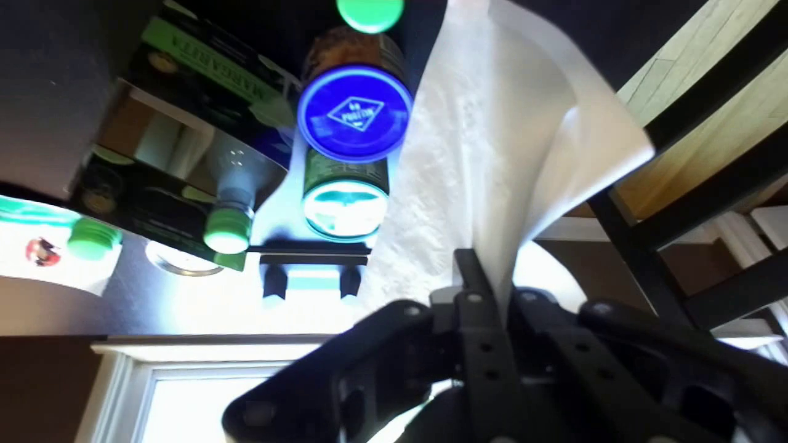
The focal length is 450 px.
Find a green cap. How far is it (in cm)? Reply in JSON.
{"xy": [228, 228], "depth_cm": 27.2}
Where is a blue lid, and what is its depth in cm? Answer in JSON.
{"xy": [357, 100], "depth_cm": 33.1}
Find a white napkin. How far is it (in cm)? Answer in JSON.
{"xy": [526, 137], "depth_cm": 14.6}
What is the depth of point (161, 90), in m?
0.267
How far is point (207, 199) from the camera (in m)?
0.309
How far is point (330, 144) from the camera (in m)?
0.355
